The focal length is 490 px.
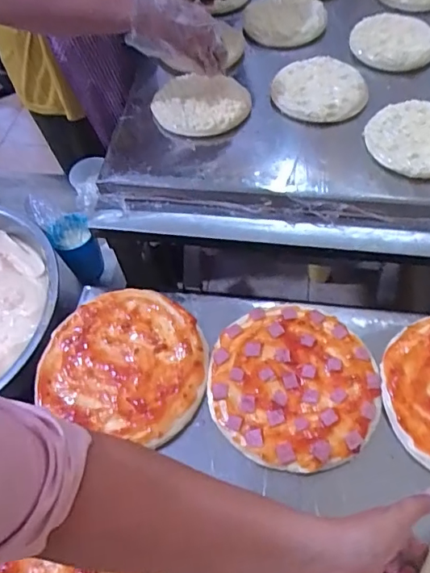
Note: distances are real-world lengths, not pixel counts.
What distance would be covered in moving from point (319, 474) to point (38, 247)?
55.2 centimetres

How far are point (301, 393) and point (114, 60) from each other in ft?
2.016

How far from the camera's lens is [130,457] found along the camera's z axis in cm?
38.7

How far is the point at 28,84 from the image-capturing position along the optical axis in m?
0.924

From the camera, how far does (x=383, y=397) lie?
571 millimetres

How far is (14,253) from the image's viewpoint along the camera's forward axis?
0.818m

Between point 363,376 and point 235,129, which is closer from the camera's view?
point 363,376

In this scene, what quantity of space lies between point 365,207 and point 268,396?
0.284 meters

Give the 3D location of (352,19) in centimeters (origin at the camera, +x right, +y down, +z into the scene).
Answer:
(25.7, -50.0, 88.5)

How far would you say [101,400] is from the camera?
600 millimetres

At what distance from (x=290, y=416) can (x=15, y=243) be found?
0.537 metres

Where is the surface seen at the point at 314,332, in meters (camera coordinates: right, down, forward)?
(0.124, 0.058, 0.620)

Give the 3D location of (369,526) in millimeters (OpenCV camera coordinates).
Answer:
(121, 187, 396)

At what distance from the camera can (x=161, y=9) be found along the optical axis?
664mm

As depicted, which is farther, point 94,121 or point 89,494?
point 94,121

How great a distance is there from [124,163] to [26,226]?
0.236 meters

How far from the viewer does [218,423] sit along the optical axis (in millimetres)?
570

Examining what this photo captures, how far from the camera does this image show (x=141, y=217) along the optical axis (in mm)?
726

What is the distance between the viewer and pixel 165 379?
597 mm

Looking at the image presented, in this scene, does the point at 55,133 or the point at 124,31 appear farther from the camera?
the point at 55,133

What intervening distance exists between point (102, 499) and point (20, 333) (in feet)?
1.349

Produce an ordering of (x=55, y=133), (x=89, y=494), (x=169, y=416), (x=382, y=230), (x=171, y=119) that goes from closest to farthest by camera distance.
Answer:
(x=89, y=494) → (x=169, y=416) → (x=382, y=230) → (x=171, y=119) → (x=55, y=133)

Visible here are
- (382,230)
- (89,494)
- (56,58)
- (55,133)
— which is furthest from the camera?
(55,133)
